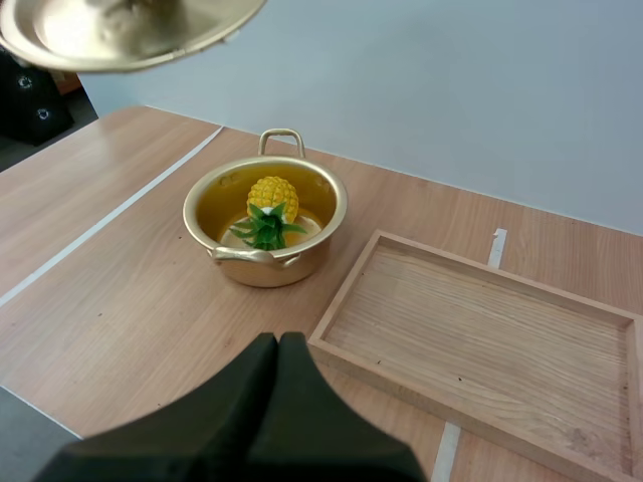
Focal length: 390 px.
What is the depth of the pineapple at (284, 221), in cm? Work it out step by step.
True span ≈ 7.0 cm
Opposite edges: (247, 202), (305, 232)
Span in pixels = √((305 - 247)² + (232 - 202)²) = 65 px
Distance = focal length × true span / span in pixels = 390 × 7.0 / 65 = 42.0 cm
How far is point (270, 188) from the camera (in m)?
0.432
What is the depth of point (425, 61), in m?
0.435
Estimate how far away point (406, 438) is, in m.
0.302
